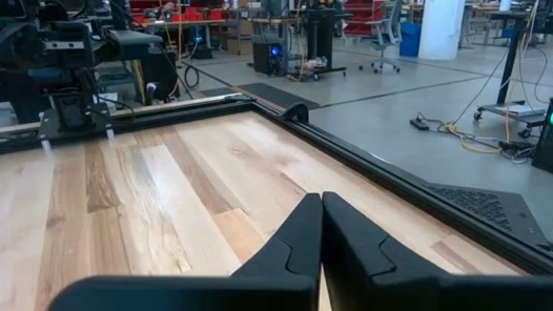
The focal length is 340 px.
does the spot at <295, 52> sit closer to the lens than the spot at <539, 84> does Answer: No.
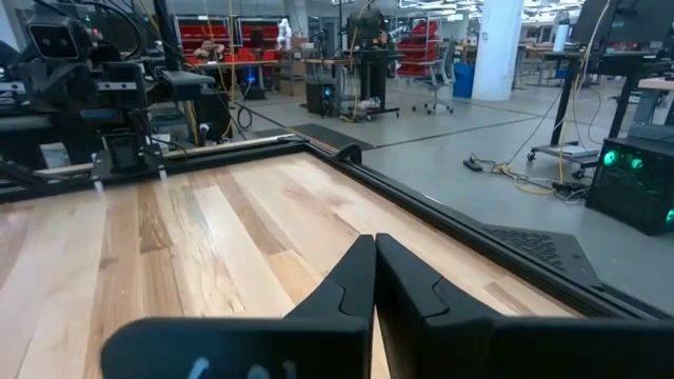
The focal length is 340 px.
does the spot at <620, 128> sit closer to the lens than the spot at <642, 86> does Answer: No.
